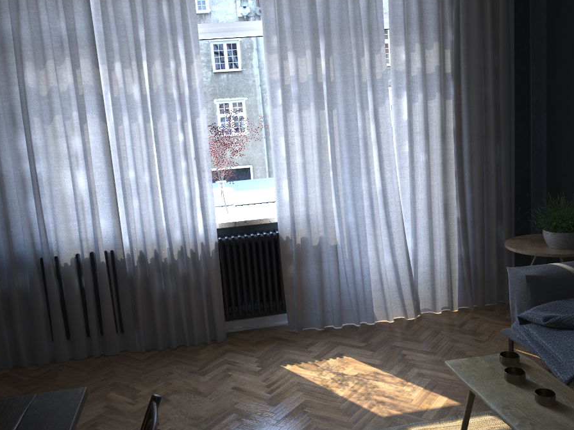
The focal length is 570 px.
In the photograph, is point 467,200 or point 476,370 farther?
point 467,200

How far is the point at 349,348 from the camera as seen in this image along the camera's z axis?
149 inches

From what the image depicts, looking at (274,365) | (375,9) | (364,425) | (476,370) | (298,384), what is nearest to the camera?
(476,370)

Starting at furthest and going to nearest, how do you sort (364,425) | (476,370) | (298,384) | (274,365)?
(274,365)
(298,384)
(364,425)
(476,370)

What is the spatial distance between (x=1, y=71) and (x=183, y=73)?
1133 mm

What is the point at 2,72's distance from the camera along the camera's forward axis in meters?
3.57

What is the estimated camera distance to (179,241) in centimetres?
394

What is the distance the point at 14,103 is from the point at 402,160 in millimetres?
2651

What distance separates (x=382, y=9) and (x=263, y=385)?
8.62 feet

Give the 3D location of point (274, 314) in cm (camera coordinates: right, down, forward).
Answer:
(-9, 76, 432)

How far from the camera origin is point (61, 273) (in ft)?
12.6

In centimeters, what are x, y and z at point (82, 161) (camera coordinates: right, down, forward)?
(-137, -36, 379)

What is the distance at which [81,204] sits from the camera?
380cm

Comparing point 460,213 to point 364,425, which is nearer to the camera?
point 364,425

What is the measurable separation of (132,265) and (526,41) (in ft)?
11.0

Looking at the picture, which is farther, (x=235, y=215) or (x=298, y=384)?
(x=235, y=215)

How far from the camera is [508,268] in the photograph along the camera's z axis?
3299 mm

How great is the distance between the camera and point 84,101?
12.1 feet

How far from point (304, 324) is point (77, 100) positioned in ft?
7.26

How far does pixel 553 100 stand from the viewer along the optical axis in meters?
4.15

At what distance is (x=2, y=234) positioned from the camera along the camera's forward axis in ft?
12.2

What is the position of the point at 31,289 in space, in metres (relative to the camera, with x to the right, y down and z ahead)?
(-1.71, 0.50, 3.79)

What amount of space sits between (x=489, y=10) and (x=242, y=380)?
303 centimetres
